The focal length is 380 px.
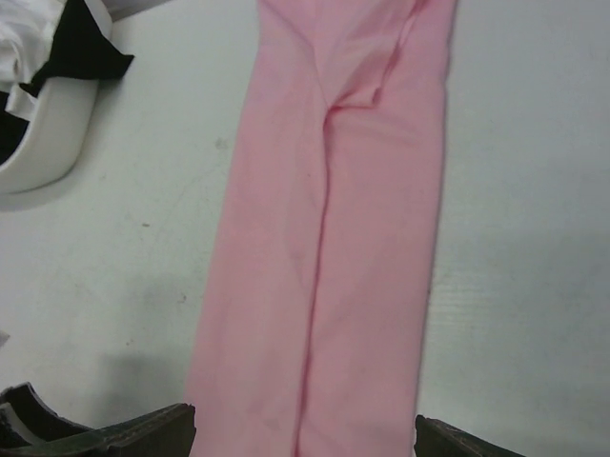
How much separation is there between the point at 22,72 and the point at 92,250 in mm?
279

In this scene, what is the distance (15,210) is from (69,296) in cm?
15.9

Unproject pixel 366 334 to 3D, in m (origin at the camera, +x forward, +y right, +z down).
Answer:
(0.273, 0.046, 0.078)

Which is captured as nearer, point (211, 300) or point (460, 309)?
point (460, 309)

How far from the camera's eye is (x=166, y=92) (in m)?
0.383

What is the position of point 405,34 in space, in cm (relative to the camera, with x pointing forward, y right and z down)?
(28.1, 7.7, -14.5)

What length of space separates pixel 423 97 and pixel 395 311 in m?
0.156

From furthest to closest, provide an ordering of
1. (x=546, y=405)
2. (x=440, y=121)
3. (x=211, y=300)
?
(x=211, y=300) → (x=440, y=121) → (x=546, y=405)

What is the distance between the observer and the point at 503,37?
9.91 inches

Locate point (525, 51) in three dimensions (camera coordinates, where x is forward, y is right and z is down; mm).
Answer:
(245, 147, -116)

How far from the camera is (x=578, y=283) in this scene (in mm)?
223

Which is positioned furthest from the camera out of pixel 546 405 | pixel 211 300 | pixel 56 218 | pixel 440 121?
pixel 56 218

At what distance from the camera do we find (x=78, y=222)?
0.424 metres

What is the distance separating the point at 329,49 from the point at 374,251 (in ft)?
0.557

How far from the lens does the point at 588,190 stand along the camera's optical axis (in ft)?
0.736

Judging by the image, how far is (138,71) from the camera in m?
0.403

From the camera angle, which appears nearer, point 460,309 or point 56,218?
point 460,309

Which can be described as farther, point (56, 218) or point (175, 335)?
point (56, 218)

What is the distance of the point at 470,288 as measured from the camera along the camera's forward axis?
24.7cm

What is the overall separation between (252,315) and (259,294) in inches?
0.75

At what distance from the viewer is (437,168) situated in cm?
26.2

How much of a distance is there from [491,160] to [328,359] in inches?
7.22

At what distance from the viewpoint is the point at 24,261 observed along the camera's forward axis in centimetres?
46.2
